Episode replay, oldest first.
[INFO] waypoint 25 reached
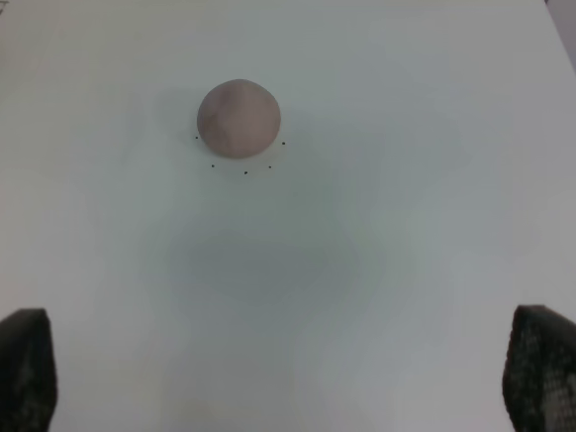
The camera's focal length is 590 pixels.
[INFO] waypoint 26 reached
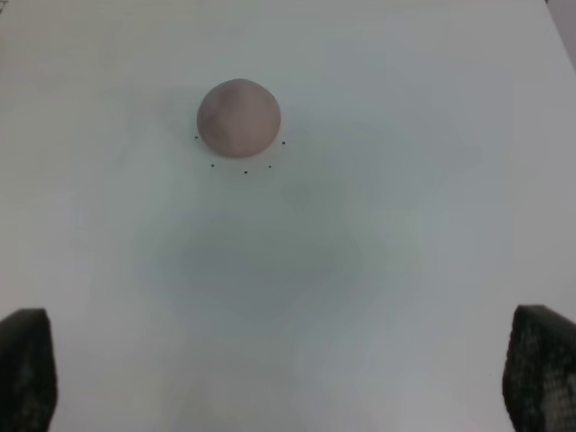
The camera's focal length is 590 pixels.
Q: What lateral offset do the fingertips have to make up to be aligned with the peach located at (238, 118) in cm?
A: left: 1.9 cm
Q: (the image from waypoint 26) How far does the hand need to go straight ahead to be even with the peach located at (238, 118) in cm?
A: 36.5 cm
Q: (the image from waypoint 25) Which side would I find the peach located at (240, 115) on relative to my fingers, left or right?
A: left
